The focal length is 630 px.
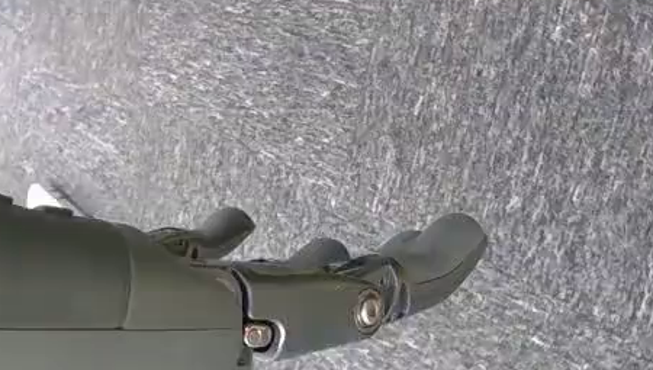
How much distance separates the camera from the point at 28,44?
1395 millimetres

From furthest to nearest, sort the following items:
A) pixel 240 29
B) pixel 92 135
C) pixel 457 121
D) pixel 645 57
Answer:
pixel 92 135
pixel 240 29
pixel 457 121
pixel 645 57

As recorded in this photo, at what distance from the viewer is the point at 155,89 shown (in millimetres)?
1078

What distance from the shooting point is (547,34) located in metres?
0.62

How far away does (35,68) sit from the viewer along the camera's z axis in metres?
1.39

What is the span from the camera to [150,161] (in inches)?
43.72

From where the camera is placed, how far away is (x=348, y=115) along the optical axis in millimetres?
796

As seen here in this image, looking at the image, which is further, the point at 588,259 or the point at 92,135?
the point at 92,135

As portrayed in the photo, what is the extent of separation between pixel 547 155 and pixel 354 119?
25.4 centimetres

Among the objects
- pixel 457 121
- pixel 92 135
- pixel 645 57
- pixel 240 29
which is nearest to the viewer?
pixel 645 57

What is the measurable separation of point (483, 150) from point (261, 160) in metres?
0.35

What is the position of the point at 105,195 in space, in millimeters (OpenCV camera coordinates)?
(-436, 19, 1227)

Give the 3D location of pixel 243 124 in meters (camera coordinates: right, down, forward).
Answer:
(-0.125, -0.092, 0.935)

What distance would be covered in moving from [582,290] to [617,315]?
0.04 metres

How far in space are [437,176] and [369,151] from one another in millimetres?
102

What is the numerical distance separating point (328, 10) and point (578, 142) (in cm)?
36.1

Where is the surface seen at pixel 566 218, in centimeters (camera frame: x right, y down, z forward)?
(23.4, 3.2, 61.9)

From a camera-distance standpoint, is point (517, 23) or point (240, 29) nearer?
point (517, 23)

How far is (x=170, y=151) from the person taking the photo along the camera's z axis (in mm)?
1067

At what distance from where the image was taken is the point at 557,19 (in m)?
0.61

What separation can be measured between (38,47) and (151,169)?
505 millimetres

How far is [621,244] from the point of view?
58.7 cm

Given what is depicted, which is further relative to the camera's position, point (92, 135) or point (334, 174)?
point (92, 135)
